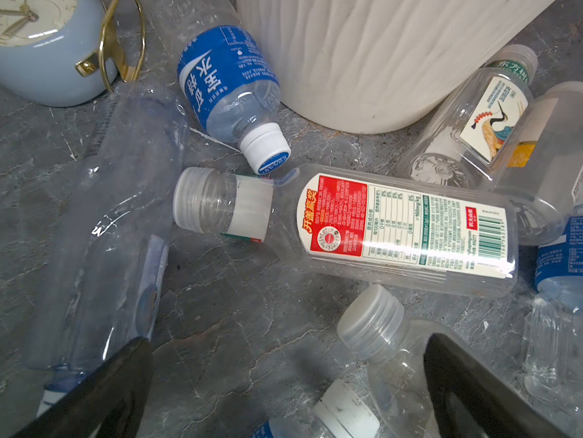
To line up with the blue-labelled bottle located at (227, 79), the gripper must shift left.
The lateral move that lines the hand up with the ribbed white cap located at (341, 411) is 3 cm right.
In the wrist view, the vertical jog that puts the tool tip in line with the blue-labelled bottle located at (227, 79) is 7 cm up.
